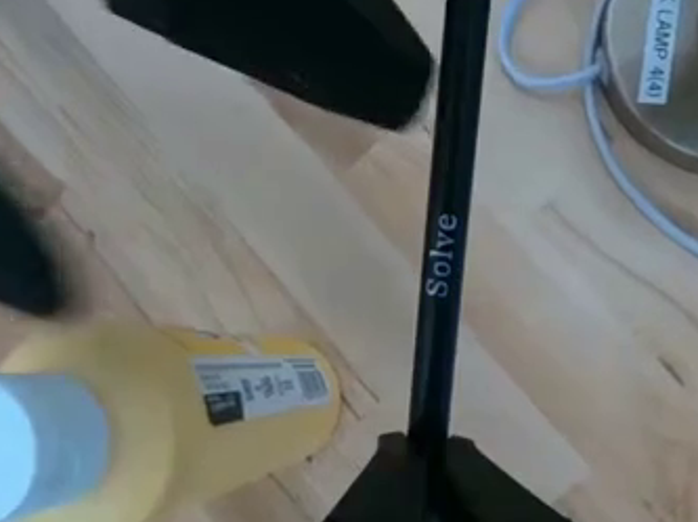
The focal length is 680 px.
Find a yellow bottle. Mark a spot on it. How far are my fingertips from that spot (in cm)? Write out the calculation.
Where the fingertips would meet: at (429, 465), depth ≈ 10.9 cm
Yellow bottle: at (133, 418), depth ≈ 13.9 cm
Forward = object depth - fingertip depth = 13.9 - 10.9 = 3.0 cm
Right of the fingertips ≈ -5.8 cm
Down from the fingertips ≈ -0.4 cm
Straight-line distance = √(forward² + right² + down²) = √(3.0² + (-5.8)² + (-0.4)²) = 6.5 cm
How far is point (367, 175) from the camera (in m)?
0.27
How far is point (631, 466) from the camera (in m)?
0.24
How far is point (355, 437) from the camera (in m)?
0.27
